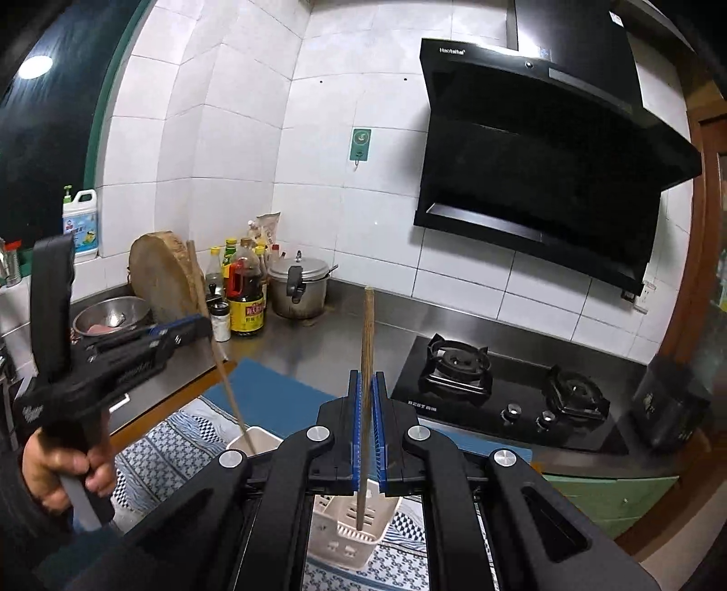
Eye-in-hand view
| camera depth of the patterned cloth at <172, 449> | 355 mm |
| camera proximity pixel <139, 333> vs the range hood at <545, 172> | pixel <139, 333> |
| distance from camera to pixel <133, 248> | 664 mm |
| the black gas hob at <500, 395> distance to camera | 698 mm |
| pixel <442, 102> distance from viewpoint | 637 mm |
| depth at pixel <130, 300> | 692 mm |
